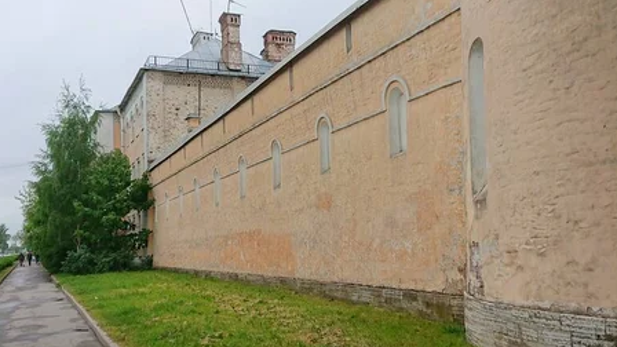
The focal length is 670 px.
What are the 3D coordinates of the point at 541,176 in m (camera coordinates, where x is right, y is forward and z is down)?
(2.31, 6.82, 0.03)

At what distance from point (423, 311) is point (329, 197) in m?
4.79

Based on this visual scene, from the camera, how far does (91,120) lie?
38201mm

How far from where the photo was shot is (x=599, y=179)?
6193 millimetres

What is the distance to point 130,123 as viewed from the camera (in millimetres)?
48101

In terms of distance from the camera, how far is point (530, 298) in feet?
22.5

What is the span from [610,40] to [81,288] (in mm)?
20417

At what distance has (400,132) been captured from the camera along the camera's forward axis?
41.7ft

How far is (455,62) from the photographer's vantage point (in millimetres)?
10720

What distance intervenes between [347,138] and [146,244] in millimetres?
26131

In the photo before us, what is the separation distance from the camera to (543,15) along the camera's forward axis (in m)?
6.90

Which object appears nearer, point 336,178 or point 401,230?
point 401,230

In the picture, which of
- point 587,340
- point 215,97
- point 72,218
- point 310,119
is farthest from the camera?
point 215,97

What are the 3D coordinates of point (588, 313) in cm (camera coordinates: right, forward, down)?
(250, 618, 125)

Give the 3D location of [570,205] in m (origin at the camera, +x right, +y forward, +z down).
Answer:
(2.45, 6.45, 0.30)

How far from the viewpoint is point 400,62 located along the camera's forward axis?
1232 centimetres

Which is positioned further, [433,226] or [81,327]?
[81,327]

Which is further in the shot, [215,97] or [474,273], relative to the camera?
[215,97]

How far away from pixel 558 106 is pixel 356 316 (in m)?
5.96

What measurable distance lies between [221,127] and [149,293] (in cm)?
881

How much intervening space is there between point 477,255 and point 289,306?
19.6ft

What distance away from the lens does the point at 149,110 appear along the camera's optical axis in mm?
40376

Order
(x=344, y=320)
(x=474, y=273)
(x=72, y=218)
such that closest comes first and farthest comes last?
(x=474, y=273) → (x=344, y=320) → (x=72, y=218)
